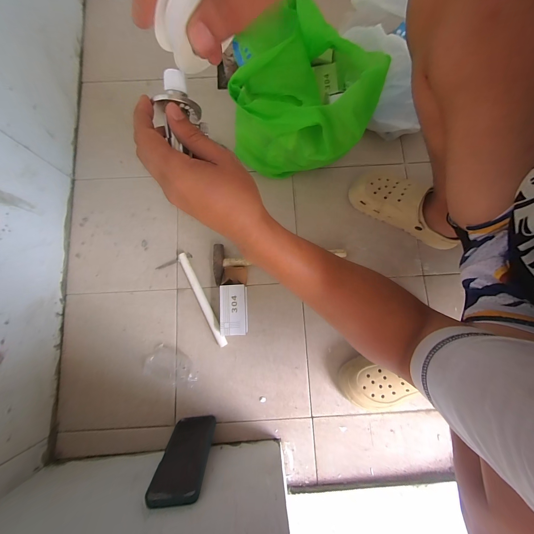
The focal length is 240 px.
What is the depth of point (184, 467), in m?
0.438
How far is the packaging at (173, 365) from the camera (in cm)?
53.7
